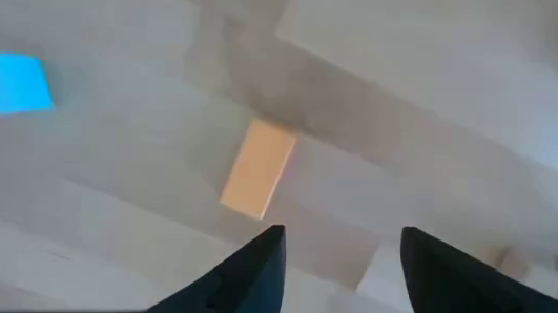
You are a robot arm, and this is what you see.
The arm's lateral step to align the jaws with the small teal block at (14, 83) is 183 mm left.
To line up with the orange block at (268, 144), the gripper must shift left.
In the wrist camera frame, the gripper points at the small teal block at (14, 83) by going up.
Ignoring sideways offset, the small teal block at (14, 83) is ahead of the fingertips along the gripper's pointing direction by 103 mm.
